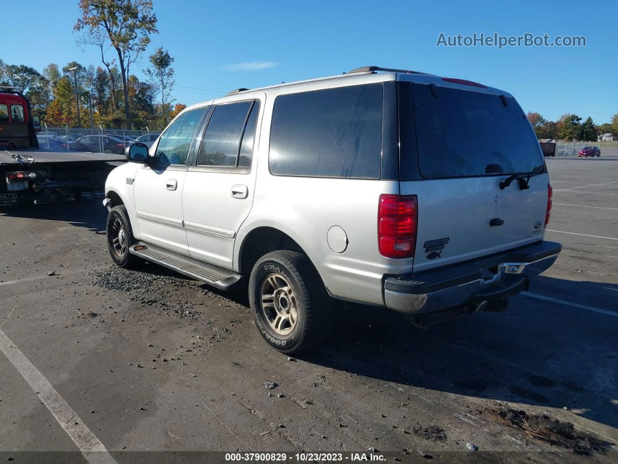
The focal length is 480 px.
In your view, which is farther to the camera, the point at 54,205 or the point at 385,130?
the point at 54,205

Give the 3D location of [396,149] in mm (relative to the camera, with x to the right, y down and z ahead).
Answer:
(593, -563, 3293)

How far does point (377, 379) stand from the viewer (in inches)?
146

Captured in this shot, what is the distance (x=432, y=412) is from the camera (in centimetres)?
328

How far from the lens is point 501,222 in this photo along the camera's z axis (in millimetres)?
3871

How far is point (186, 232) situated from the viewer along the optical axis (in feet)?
17.0

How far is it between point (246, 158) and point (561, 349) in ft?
10.8

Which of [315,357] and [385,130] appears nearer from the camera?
[385,130]

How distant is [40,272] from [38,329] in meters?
2.23

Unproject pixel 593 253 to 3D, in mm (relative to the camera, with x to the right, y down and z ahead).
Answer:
(4603, 340, 7840)

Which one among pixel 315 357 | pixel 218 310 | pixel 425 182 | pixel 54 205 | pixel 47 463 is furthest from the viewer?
pixel 54 205

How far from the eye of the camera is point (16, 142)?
13.3 m

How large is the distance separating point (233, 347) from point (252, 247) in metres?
0.92

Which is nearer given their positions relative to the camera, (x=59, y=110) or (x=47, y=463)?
(x=47, y=463)

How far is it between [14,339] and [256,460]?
113 inches

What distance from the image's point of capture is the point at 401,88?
340cm

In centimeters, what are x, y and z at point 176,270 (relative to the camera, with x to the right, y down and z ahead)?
(-140, 41, 512)

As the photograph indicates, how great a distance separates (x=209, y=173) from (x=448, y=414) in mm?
3040

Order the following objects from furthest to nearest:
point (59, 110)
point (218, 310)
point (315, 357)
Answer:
1. point (59, 110)
2. point (218, 310)
3. point (315, 357)

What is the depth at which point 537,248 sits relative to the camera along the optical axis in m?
4.24

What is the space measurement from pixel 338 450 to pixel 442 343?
185cm

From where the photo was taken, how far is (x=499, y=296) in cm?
378

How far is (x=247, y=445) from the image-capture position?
2914 mm
